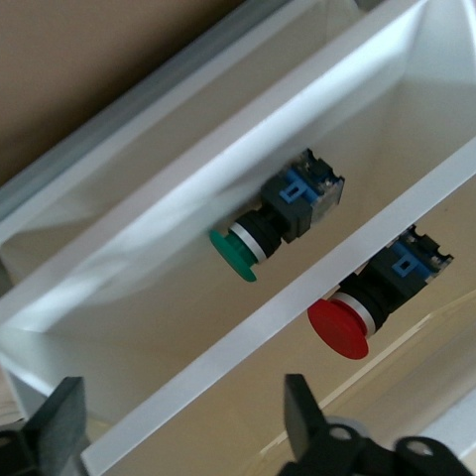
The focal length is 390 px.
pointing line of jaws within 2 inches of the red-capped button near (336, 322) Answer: No
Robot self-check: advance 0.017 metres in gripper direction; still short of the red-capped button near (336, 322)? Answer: Yes
